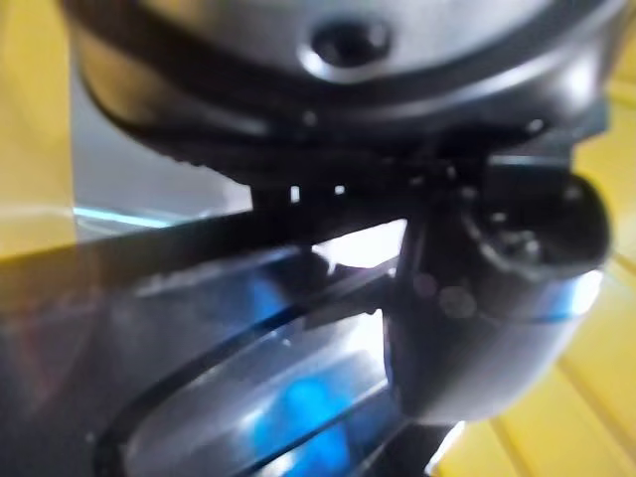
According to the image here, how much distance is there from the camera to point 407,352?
0.238 feet

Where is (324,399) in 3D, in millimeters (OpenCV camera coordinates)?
(-2, 50, 103)

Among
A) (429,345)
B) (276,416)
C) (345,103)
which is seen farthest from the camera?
(276,416)

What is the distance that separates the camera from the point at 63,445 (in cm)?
6.1

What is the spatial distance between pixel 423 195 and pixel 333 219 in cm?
2.7

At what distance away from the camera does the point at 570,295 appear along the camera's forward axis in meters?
0.042

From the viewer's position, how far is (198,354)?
7.4 centimetres

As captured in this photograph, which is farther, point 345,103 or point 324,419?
point 324,419

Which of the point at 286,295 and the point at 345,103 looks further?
the point at 286,295

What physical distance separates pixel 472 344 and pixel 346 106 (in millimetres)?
48

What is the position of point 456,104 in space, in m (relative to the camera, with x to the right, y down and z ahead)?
(0.018, -0.022, 0.044)

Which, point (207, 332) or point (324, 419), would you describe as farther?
point (324, 419)

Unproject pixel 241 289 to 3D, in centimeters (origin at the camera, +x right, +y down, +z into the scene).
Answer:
(-2.2, 0.8, 7.2)

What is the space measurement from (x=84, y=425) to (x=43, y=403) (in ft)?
0.040

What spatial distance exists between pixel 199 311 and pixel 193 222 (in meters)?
0.021

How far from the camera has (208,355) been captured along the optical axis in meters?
0.076

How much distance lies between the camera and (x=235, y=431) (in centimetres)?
9.2

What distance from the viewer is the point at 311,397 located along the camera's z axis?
10.0cm

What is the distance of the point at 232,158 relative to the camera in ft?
0.187

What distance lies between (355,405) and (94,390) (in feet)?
0.272

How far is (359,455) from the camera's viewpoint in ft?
0.410

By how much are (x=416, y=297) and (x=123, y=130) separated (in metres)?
0.066

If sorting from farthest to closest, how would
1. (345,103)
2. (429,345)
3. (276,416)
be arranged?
(276,416) → (429,345) → (345,103)
